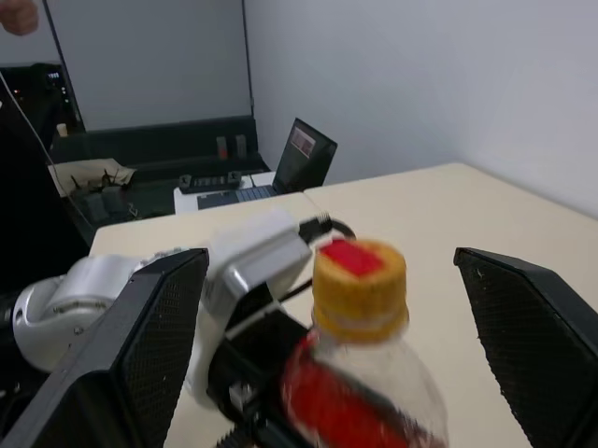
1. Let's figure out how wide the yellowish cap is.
2.4 centimeters
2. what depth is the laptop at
91.6 centimeters
